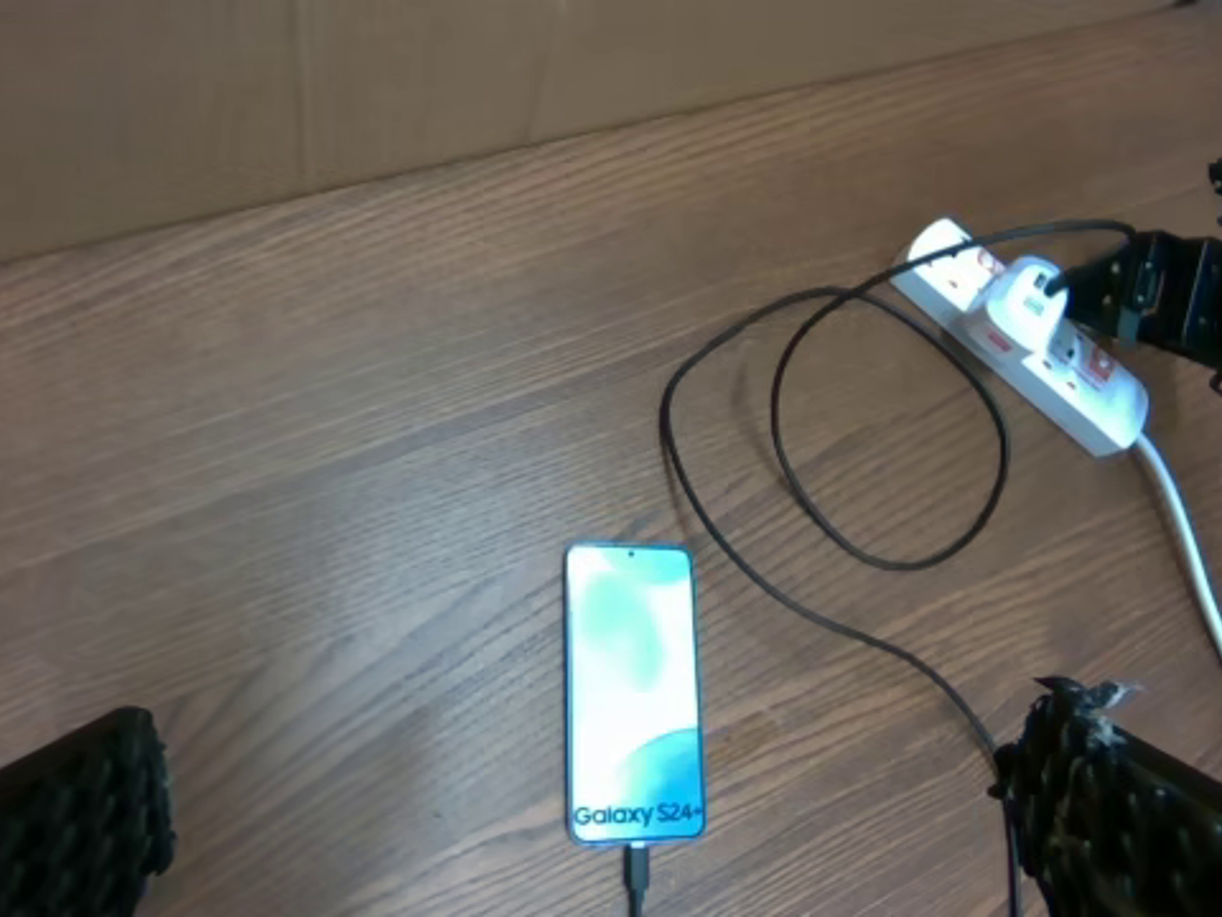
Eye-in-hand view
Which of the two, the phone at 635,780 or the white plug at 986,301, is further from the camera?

the white plug

